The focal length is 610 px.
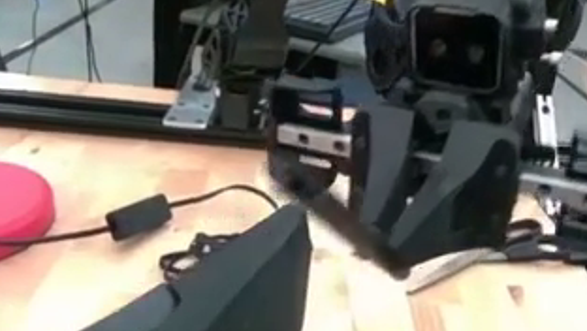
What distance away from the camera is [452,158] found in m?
0.26

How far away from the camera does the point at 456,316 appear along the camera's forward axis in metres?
0.49

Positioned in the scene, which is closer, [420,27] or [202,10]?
[420,27]

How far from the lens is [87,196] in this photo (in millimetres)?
629

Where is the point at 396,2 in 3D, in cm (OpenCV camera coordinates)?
(6.7, -10.6, 38.5)

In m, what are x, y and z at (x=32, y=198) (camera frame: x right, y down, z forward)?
(-0.220, 0.027, 0.570)

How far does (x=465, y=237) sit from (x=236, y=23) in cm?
49.7

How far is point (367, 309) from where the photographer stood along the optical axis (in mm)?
498

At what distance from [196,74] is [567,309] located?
21.92 inches

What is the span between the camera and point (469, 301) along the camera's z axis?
512mm

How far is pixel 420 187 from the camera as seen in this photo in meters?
0.26

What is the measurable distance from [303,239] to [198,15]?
106.0 centimetres

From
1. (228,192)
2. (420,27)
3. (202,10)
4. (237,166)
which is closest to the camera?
(420,27)

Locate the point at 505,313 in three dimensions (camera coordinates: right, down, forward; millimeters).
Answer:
(178, 125, 501)

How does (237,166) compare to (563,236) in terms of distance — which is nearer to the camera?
(563,236)

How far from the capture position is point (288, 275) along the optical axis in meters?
0.09

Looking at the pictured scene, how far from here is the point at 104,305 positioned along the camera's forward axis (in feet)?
1.60

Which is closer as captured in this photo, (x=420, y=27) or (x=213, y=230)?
(x=420, y=27)

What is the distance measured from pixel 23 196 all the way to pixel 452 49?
42.9 centimetres

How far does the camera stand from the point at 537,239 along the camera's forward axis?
0.60 metres

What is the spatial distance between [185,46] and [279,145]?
0.89 meters

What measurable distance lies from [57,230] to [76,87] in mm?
372

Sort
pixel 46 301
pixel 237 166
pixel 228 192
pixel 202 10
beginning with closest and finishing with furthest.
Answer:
pixel 46 301 → pixel 228 192 → pixel 237 166 → pixel 202 10
